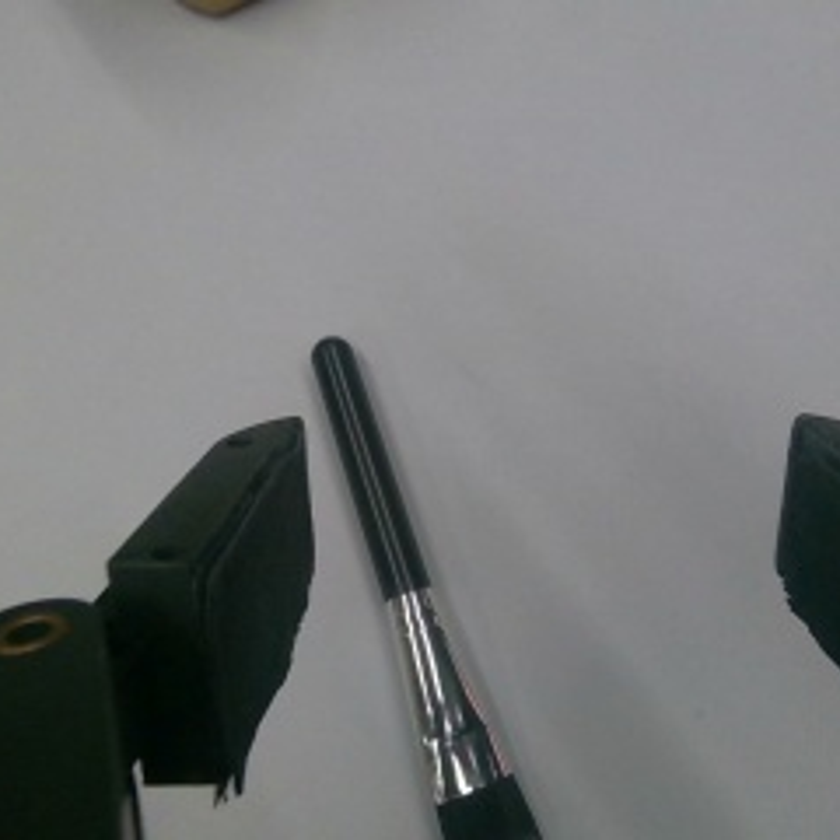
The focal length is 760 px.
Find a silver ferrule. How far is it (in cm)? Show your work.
Location: (467, 764)
Edge pixels: (422, 589), (472, 789)
Size in the image = sqrt((472 - 422)^2 + (789 - 589)^2) = 206 px
Actual size ≈ 4.6 cm
Distance from the camera = focal length * actual size / size in the image = 760 * 4.6 / 206 = 17.0 cm
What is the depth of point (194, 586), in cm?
6.7
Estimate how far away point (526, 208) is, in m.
0.234
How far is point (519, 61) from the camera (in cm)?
25.8
